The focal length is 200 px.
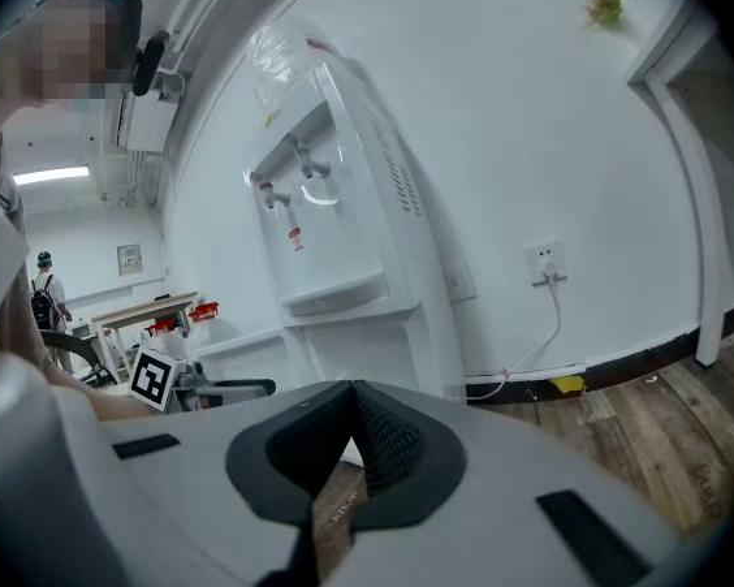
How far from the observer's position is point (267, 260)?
389 mm

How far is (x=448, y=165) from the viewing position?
419mm

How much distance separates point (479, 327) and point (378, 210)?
1.318 feet

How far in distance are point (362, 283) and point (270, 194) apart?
0.823 ft

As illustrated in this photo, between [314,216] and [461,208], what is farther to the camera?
[461,208]

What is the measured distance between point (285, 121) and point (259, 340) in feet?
1.532

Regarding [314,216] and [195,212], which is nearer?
[314,216]

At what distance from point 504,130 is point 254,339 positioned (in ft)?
2.548

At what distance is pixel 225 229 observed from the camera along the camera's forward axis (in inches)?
40.86

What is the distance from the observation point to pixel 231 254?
3.445 feet

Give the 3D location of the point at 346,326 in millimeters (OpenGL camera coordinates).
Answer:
(-37, -61, -362)

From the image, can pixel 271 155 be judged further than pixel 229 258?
No

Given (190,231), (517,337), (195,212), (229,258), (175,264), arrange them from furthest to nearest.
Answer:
(175,264), (190,231), (195,212), (229,258), (517,337)

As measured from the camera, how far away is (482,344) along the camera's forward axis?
1.544ft

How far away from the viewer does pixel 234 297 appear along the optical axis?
1127 millimetres

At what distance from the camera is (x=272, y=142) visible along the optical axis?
299 mm

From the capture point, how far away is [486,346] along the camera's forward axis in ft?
1.531

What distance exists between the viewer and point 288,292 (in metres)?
0.391

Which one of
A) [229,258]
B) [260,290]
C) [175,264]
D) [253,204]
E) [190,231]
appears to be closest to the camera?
[253,204]

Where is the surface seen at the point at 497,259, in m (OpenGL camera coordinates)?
(0.310, 0.077, -0.417)

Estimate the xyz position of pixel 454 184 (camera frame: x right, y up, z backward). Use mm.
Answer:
(219, 266, -424)

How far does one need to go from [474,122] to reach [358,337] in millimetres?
599

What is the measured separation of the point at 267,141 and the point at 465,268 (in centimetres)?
52.9
